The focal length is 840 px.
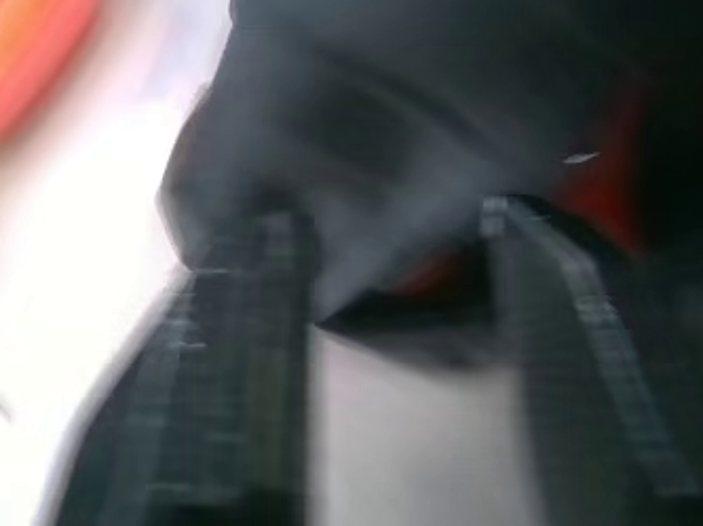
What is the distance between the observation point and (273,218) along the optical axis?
0.292ft

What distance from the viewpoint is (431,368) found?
14.6 centimetres

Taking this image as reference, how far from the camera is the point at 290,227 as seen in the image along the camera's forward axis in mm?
88

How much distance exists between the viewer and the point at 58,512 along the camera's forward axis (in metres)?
0.066

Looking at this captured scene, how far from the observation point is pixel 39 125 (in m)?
0.388

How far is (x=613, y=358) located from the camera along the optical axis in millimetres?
68

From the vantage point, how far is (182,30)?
32.1cm
